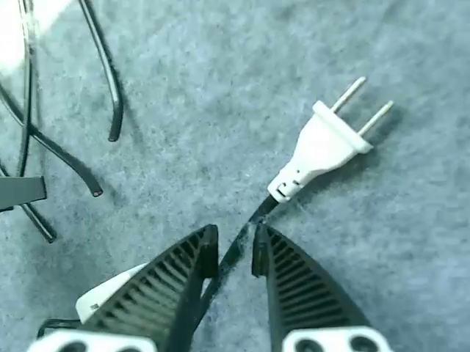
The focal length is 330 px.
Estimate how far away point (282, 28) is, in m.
0.129
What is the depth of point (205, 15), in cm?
14.5
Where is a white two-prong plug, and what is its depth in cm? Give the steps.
Location: (323, 147)
Endpoints: (312, 117), (342, 165)
Apparent span = √((342 − 312)² + (165 − 117)²) = 57 px
Real span ≈ 2.0 cm
Distance from the camera = focal length × real span ÷ apparent span = 330 × 2.0 ÷ 57 = 11.6 cm
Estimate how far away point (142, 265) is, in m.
0.171
